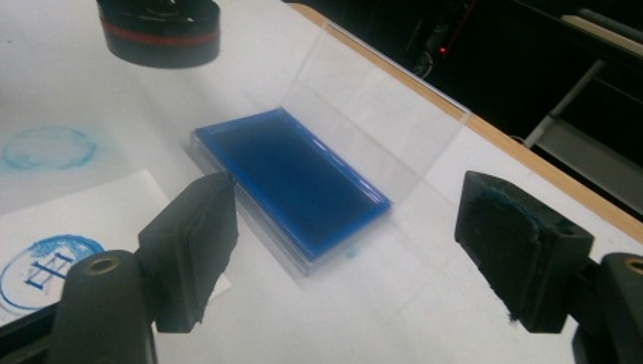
the spot at (375, 17) observed depth (centimetres): 140.1
greater camera distance (the spot at (177, 58), the spot at (41, 221)): spot at (41, 221)
distance from the spot at (22, 210) to the spot at (329, 43) (centimetres): 23.1
the spot at (329, 43) z-depth (centimetres): 26.7
the spot at (435, 104) depth (centimetres): 22.6
the spot at (69, 17) depth beyond the spot at (22, 210) (centimetres): 15.5
